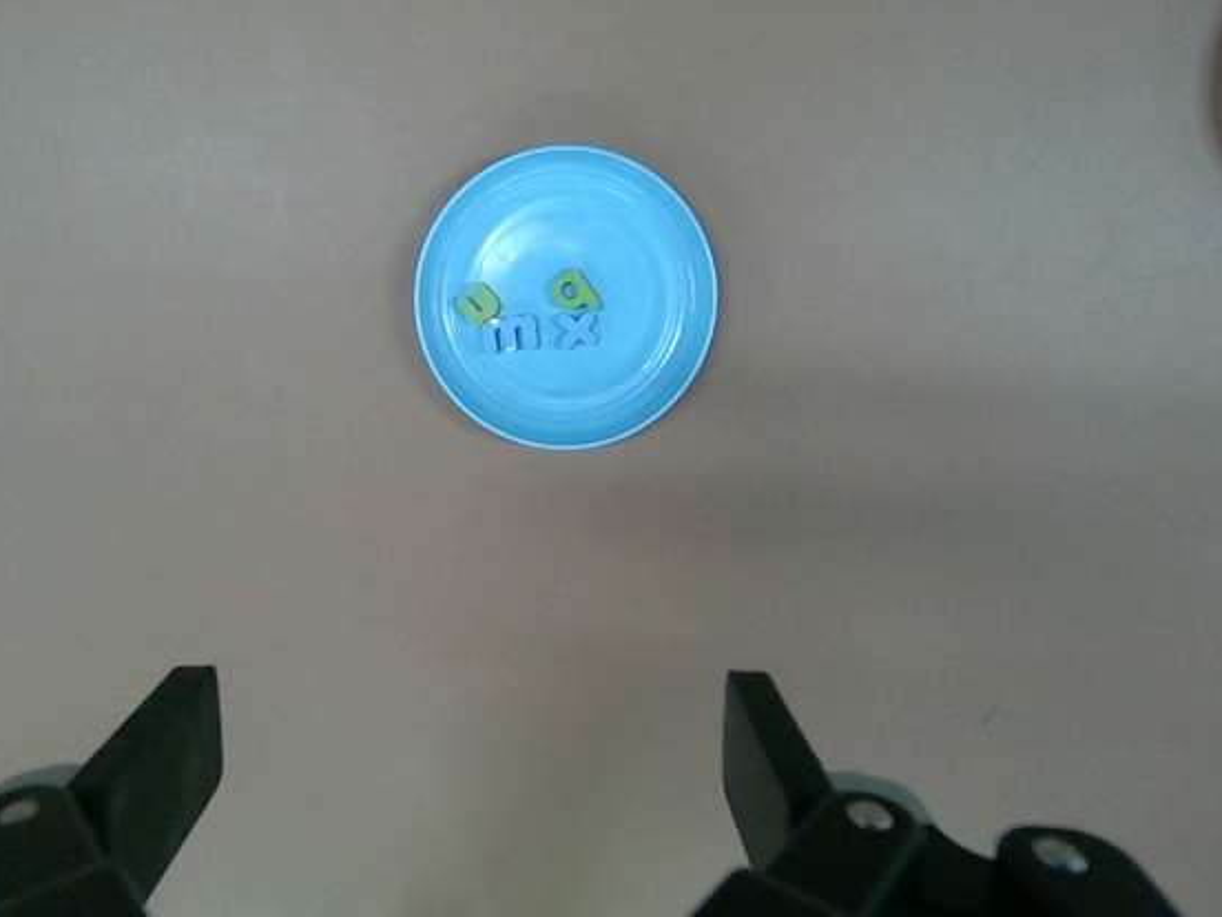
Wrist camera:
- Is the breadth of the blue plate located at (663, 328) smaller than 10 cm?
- No
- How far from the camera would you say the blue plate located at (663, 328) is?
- 58.2 cm
